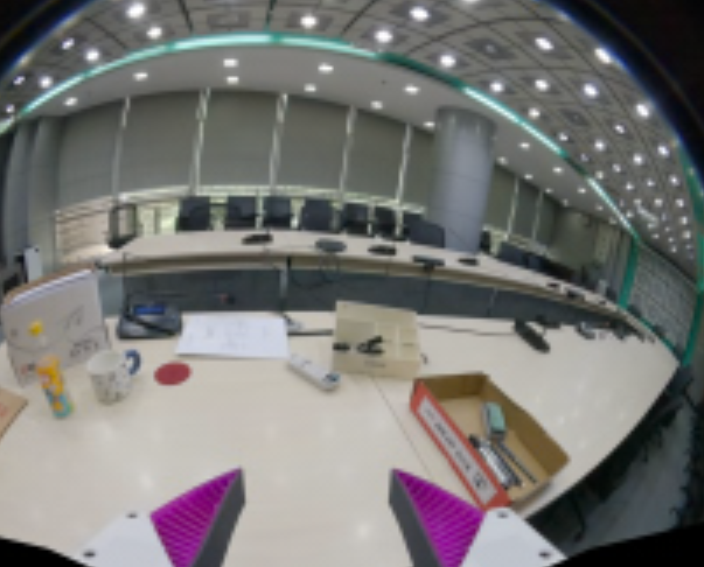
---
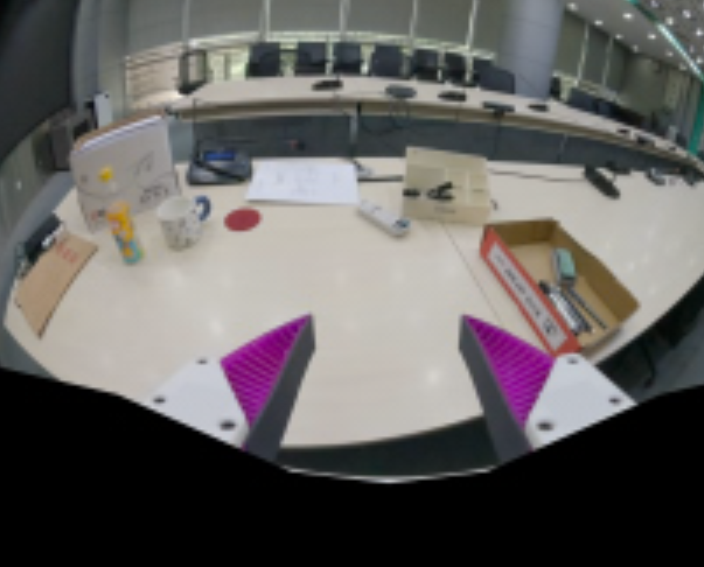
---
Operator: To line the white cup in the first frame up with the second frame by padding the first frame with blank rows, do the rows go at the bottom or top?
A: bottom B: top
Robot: A
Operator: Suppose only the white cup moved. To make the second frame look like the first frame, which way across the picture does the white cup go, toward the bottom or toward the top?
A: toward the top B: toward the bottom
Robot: B
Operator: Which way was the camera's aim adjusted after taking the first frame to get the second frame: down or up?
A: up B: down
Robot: B
